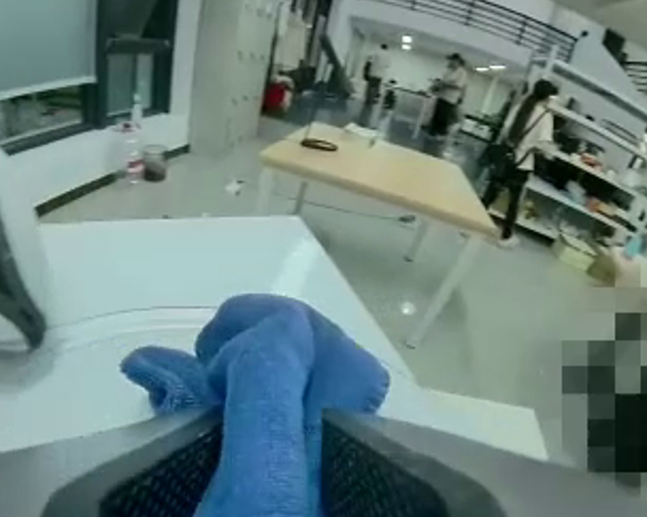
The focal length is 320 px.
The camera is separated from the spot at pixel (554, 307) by 235 cm.
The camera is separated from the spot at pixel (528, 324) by 208 cm.
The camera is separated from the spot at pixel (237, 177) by 275 cm.
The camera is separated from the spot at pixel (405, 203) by 123 cm.
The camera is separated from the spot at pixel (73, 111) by 202 cm.
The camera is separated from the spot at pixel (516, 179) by 297 cm.
